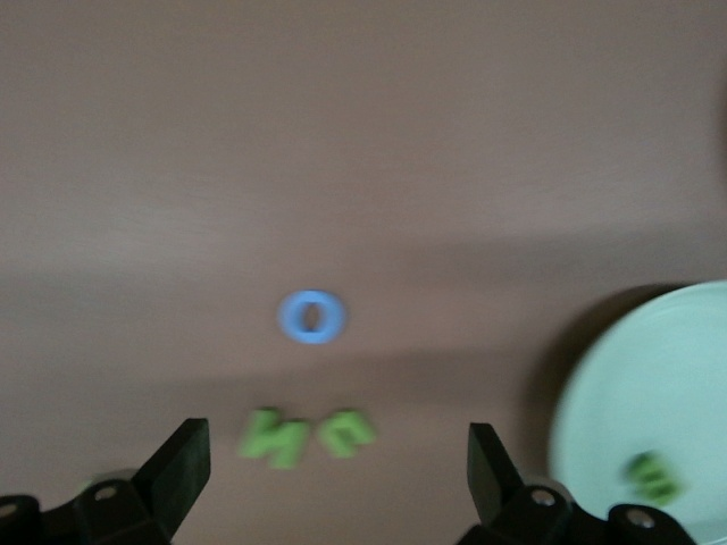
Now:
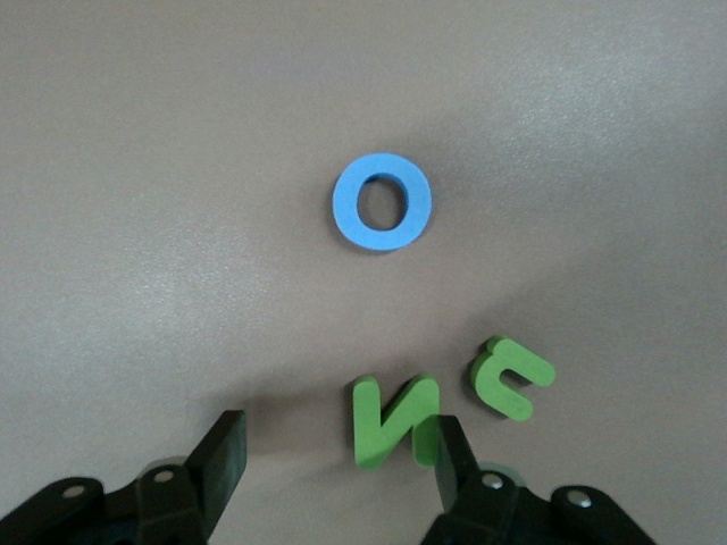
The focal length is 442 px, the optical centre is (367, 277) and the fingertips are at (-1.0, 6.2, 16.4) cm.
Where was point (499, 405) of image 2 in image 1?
[331, 445]
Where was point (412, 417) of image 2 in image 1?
[288, 440]
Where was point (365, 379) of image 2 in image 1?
[268, 409]
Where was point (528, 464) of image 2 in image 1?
[335, 483]
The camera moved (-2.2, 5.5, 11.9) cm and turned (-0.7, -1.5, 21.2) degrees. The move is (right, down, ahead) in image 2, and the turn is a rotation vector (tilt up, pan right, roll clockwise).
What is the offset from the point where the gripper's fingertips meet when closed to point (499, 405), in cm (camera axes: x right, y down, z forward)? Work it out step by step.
Same point in image 1: (331, 445)
Lens distortion: small
With the camera's turn undone = (331, 445) rotated by (0.7, 1.5, -21.2) degrees = (404, 438)
Parallax in x = 404 - 499 = -95 px
Pixels from centre = 404 - 367 = 37 px
Depth = (focal length * move right - pixels from centre * move ahead) / parallax = (442 * (-2.2) - 37 * 11.9) / (-95) = (-972.4 - 440.3) / (-95) = -1412.7 / (-95) = 14.9 cm
Right of the camera = (x - centre x) * depth / focal length = (499 - 367) * 14.9 / 442 = 4.4 cm
Down from the camera = (y - centre y) * depth / focal length = (405 - 277) * 14.9 / 442 = 4.3 cm
Offset = (right, down, depth) - fingertips = (4.4, 4.3, 14.9) - (-1.0, 6.2, 16.4) = (5.4, -1.9, -1.5) cm
Between the fingers? no
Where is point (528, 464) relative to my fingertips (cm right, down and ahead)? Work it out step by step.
Same point in image 1: (335, 483)
Lens distortion: small
With the camera's turn undone = (335, 483) rotated by (0.7, 1.5, -21.2) degrees = (422, 472)
Parallax in x = 422 - 528 = -106 px
Pixels from centre = 422 - 367 = 55 px
Depth = (focal length * move right - pixels from centre * move ahead) / parallax = (442 * (-2.2) - 55 * 11.9) / (-106) = (-972.4 - 654.5) / (-106) = -1626.9 / (-106) = 15.3 cm
Right of the camera = (x - centre x) * depth / focal length = (528 - 367) * 15.3 / 442 = 5.6 cm
Down from the camera = (y - centre y) * depth / focal length = (464 - 277) * 15.3 / 442 = 6.5 cm
Offset = (right, down, depth) - fingertips = (5.6, 6.5, 15.3) - (-1.0, 6.2, 16.4) = (6.6, 0.3, -1.1) cm
Between the fingers? no
